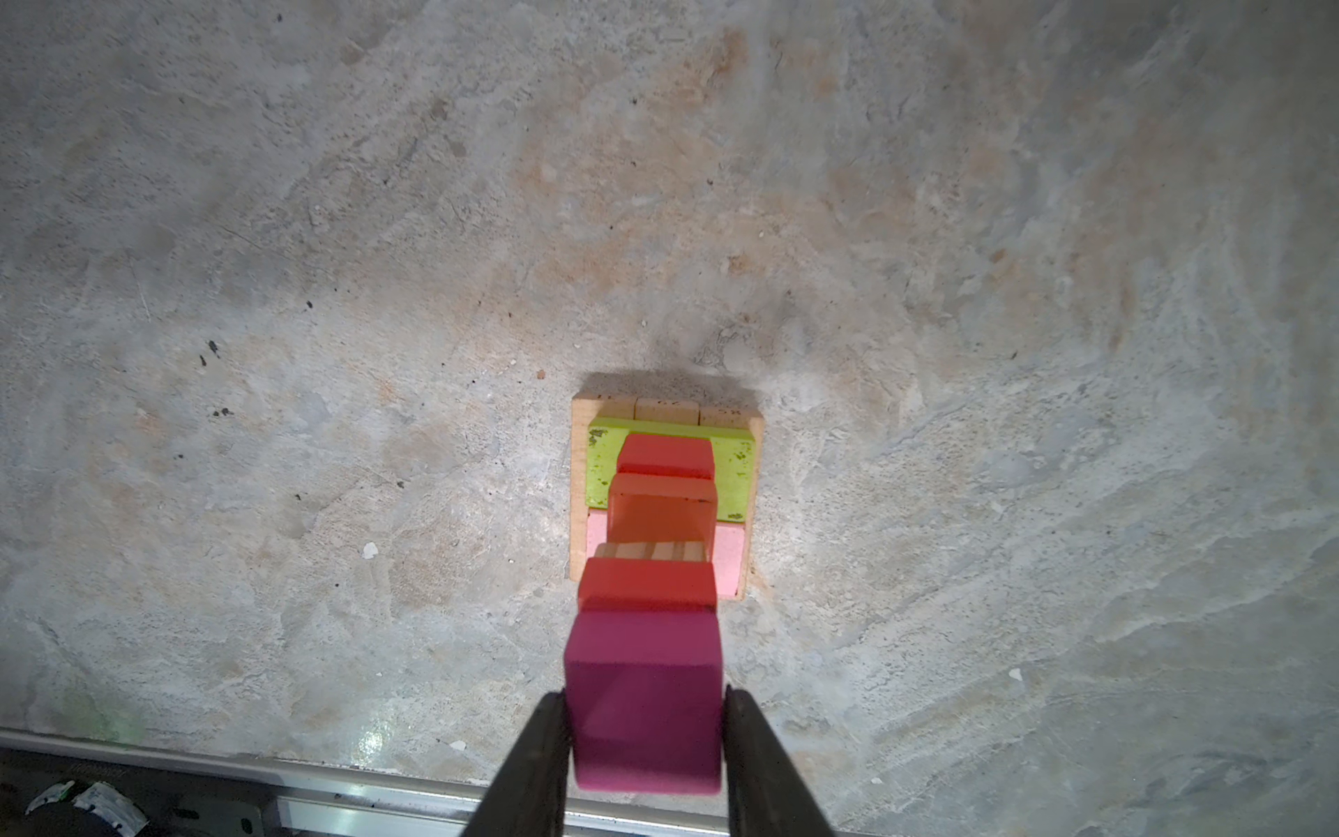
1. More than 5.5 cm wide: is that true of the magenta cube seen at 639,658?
No.
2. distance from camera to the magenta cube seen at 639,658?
8.8 cm.
